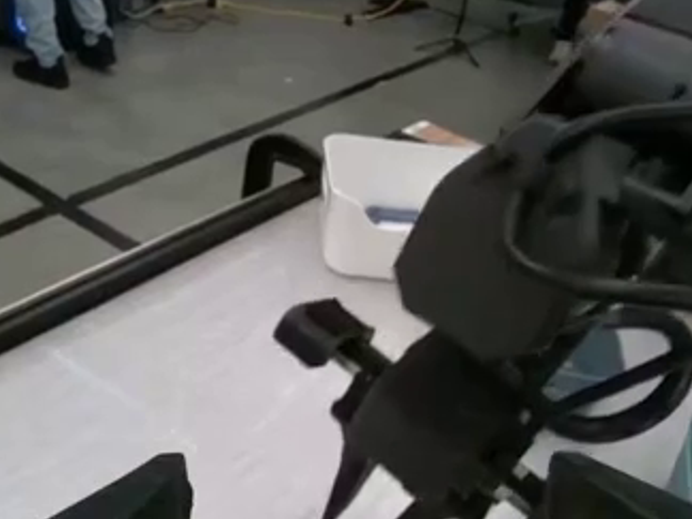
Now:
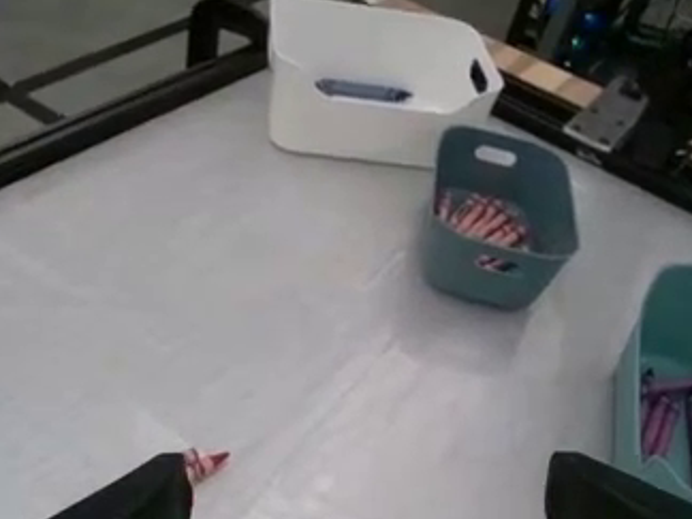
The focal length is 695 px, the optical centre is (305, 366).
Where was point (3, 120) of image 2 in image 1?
[55, 229]
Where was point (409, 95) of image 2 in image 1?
hidden
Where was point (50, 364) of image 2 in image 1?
hidden
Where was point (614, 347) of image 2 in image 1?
[665, 462]
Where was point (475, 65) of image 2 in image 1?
hidden
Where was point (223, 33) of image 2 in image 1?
[277, 165]
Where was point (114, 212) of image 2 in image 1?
[182, 335]
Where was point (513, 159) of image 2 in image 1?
hidden
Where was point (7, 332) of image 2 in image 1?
[88, 452]
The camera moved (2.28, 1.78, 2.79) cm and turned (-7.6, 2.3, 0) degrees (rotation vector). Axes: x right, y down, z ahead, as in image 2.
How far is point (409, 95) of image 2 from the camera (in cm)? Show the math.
Match in image 1: hidden, so can't triangulate
Depth ≈ 73.4 cm
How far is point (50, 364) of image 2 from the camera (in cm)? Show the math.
Match in image 1: hidden, so can't triangulate
Depth ≈ 41.9 cm
